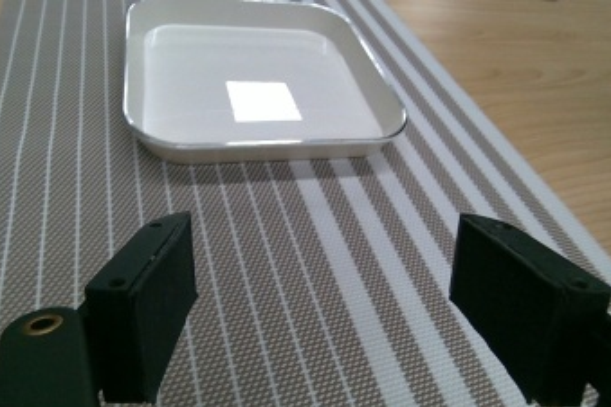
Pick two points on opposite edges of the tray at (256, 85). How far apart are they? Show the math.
True span ≈ 15.1 cm
Opposite edges: (125, 81), (384, 81)
Apparent span = 384 - 125 = 259 px
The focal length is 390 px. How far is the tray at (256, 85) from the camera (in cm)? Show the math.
Distance from the camera = focal length · true span / apparent span = 390 · 15.1 / 259 = 22.7 cm
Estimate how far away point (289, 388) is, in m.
0.14
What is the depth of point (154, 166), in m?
0.19
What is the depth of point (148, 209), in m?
0.17
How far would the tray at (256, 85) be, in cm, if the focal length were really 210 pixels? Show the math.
Distance from the camera = focal length · true span / apparent span = 210 · 15.1 / 259 = 12.2 cm
